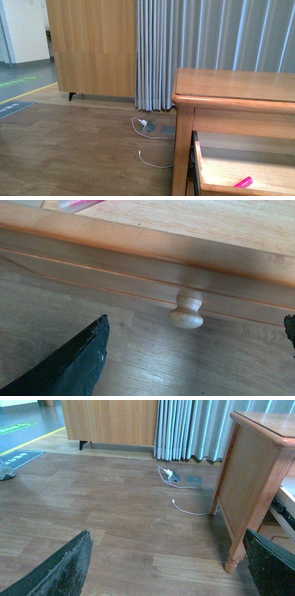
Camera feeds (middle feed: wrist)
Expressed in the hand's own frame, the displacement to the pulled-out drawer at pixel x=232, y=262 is 1 centimeter right, 3 centimeters up and 0 centimeters forward.
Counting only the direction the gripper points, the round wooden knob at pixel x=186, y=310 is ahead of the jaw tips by 4 centimeters.
